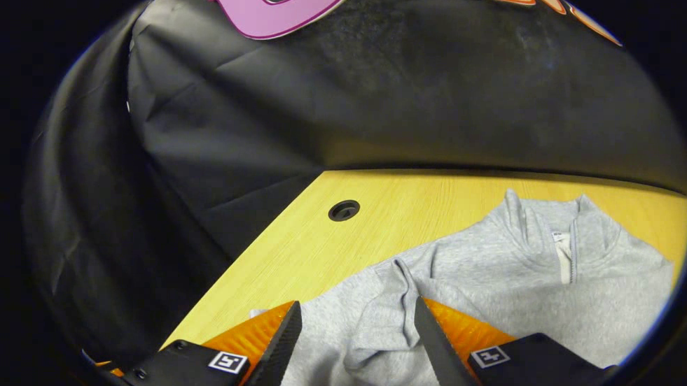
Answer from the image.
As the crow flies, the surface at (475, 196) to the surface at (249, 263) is 350 mm.
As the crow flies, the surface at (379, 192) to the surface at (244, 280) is 254 mm.
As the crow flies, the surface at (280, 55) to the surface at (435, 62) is 213 mm.
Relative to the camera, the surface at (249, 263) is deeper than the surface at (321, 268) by 43 mm.
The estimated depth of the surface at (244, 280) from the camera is 272 mm.
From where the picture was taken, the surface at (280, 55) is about 256 mm away.
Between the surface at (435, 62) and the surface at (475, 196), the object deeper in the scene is the surface at (475, 196).
